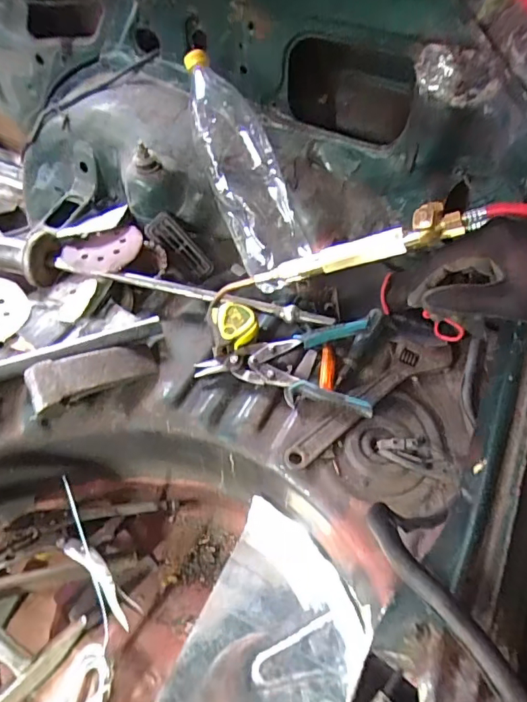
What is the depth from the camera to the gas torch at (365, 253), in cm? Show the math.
Opposite edges: (212, 297), (484, 208)
Physical size across the line of sight ~ 34.8 cm
Size in pixels = sqrt((484 - 212)**2 + (297 - 208)**2) = 286 px
Focal length ~ 500 px
Depth = focal length * physical size / size in pixels = 500 * 34.8 / 286 = 60.8 cm
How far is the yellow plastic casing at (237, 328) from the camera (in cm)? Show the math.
Opposite edges: (226, 301), (245, 345)
Physical size across the line of sight ~ 6.5 cm
Size in pixels = sqrt((245 - 226)**2 + (345 - 301)**2) = 48 px
Depth = focal length * physical size / size in pixels = 500 * 6.5 / 48 = 67.7 cm
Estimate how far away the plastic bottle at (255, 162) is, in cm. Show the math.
Opposite edges: (193, 48), (277, 265)
Physical size across the line of sight ~ 33.2 cm
Size in pixels = sqrt((277 - 193)**2 + (265 - 48)**2) = 233 px
Depth = focal length * physical size / size in pixels = 500 * 33.2 / 233 = 71.2 cm
